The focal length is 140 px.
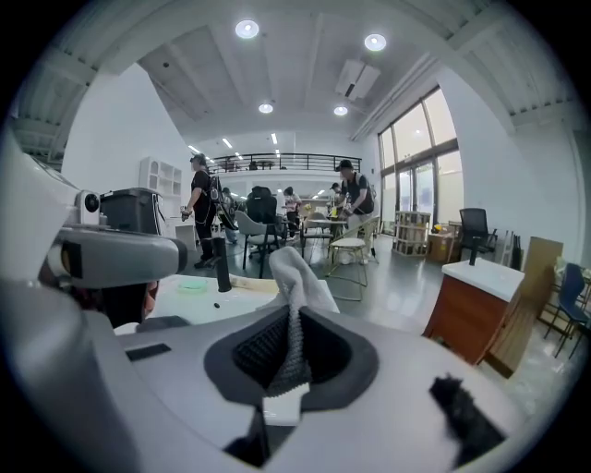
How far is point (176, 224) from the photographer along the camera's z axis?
7.044 ft

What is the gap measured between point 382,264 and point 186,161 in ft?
15.88

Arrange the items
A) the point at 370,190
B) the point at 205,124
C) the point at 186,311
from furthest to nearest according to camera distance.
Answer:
the point at 205,124, the point at 370,190, the point at 186,311

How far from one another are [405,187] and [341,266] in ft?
13.04

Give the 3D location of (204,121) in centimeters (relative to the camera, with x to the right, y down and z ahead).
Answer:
(-440.6, -550.8, 463.4)

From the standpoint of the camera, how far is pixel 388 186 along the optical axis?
4.62 metres

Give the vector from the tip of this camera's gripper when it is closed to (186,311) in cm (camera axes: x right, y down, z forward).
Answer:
(-35.8, 18.7, 24.6)

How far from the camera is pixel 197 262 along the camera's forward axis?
194.0 cm

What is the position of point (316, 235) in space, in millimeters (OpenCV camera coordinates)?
(262, -49, 2011)

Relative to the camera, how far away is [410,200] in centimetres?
356.5

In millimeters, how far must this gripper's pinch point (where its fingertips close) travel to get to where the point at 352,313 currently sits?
1074

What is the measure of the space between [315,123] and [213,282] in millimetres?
7270

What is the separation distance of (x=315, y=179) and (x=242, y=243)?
411.1 cm

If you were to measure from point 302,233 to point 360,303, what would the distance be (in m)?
1.25

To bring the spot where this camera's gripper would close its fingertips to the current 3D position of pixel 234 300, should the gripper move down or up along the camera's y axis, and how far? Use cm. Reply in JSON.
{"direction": "down", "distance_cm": 13.5}

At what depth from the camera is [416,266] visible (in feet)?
5.92

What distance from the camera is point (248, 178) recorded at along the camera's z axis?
5.60 metres

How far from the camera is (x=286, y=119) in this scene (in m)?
5.08

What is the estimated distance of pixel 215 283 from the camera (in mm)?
446

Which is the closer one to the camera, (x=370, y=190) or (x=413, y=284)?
(x=413, y=284)

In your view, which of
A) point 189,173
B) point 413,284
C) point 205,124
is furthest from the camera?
point 205,124

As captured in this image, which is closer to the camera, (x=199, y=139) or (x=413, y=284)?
(x=413, y=284)

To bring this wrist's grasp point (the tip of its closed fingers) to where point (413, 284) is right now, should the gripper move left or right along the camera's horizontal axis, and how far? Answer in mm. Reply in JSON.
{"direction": "right", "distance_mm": 1347}

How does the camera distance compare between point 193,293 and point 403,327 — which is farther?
point 403,327

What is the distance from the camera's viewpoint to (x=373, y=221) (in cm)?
106.5

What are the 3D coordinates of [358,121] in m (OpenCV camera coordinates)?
(2.799, -5.427, 5.017)

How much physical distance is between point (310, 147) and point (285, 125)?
60.45 inches
